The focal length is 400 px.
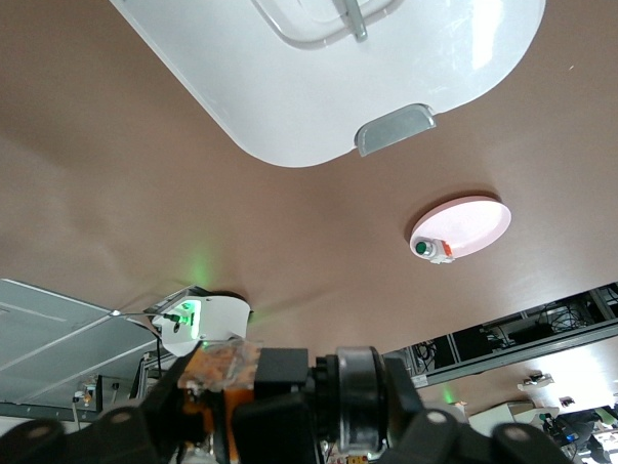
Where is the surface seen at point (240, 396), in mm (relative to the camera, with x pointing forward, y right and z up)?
(125, -22, -52)

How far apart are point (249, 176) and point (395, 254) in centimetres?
36.0

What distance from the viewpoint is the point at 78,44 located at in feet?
1.260

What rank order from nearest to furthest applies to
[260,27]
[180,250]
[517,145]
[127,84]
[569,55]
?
[260,27]
[127,84]
[569,55]
[517,145]
[180,250]

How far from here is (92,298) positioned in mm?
788

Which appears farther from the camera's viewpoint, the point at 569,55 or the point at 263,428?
the point at 569,55

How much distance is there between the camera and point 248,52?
0.248m

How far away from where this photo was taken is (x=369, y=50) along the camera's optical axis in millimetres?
255

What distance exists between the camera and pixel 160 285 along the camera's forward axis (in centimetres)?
77.4

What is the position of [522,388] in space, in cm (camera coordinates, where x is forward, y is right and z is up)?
(212.8, 116.5, -85.8)

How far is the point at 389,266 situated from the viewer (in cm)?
82.1

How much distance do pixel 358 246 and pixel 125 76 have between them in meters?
0.472

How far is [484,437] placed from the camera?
0.108m

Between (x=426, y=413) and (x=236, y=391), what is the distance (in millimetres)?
58

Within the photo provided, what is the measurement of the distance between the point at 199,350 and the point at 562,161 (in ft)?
2.130

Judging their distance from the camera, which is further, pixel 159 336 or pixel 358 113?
pixel 159 336

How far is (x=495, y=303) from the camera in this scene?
42.11 inches

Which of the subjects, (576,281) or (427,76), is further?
(576,281)

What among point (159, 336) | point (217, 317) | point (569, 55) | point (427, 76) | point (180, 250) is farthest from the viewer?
point (159, 336)

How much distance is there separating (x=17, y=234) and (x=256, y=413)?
64.4 cm

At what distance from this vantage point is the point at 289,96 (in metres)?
0.277

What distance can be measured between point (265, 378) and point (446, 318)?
1.081 metres

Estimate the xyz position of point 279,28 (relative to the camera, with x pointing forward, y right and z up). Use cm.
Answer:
(23.9, -1.8, 12.3)
